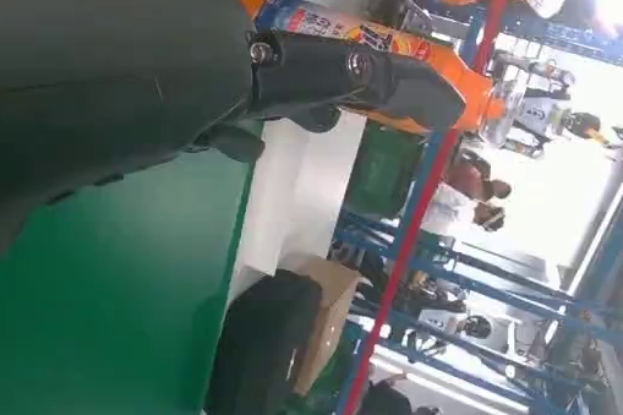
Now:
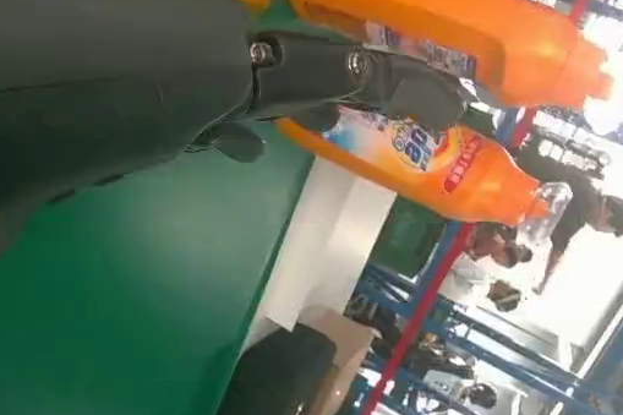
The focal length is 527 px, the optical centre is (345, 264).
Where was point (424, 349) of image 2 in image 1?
[414, 290]
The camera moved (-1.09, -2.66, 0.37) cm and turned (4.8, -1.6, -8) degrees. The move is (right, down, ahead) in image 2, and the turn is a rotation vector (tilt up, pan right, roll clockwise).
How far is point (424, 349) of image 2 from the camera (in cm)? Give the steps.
Same point in image 1: (414, 290)
Lens distortion: small
Corrected for the turn = (414, 290) rotated by (-4.8, 1.6, 8) degrees = (422, 345)
Shift in y = 345 - 349 = -4 px, too small to triangulate
Estimated depth: about 347.0 cm
